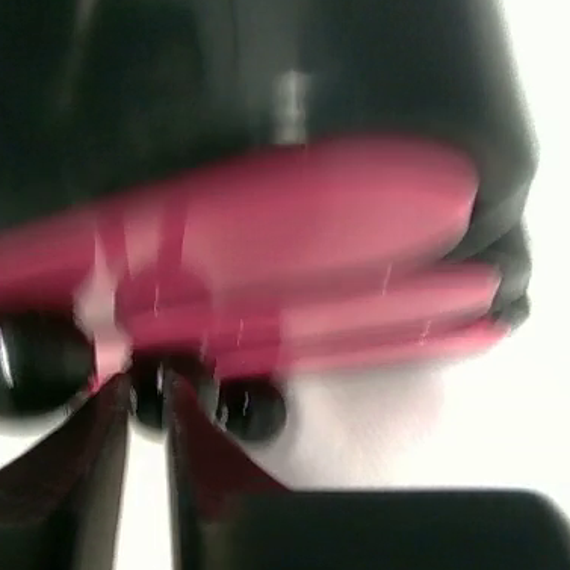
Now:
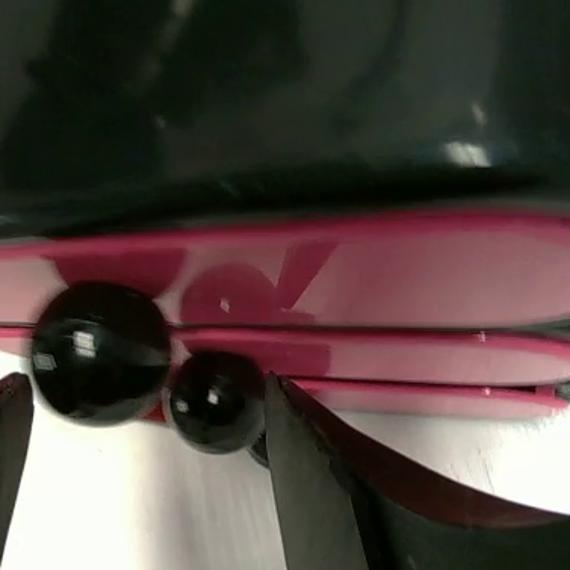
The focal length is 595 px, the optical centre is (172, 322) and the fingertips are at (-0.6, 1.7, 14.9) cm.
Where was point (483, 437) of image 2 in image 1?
[444, 381]
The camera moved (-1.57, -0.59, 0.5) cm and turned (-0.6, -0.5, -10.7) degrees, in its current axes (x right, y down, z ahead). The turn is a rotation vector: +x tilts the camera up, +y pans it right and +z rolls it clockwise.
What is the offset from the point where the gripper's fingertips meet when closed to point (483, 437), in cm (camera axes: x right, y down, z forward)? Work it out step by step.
In image 1: (444, 381)
Lens distortion: small
Corrected for the turn = (444, 381) rotated by (0.6, 0.5, 10.7) degrees = (435, 425)
Disparity in x = 435 - 483 = -48 px
Pixels from centre = 435 - 172 = 263 px
Depth = (focal length × move right - pixels from centre × move ahead) / disparity = (595 × (-1.57) - 263 × 0.5) / (-48) = (-934.15 - 131.5) / (-48) = -1065.65 / (-48) = 22.2 cm
Right of the camera ≈ 11.7 cm
Down from the camera ≈ 4.4 cm
Offset = (right, down, depth) - fingertips = (11.7, 4.4, 22.2) - (-0.6, 1.7, 14.9) = (12.3, 2.7, 7.3) cm
Is that point where the fingertips would close? no
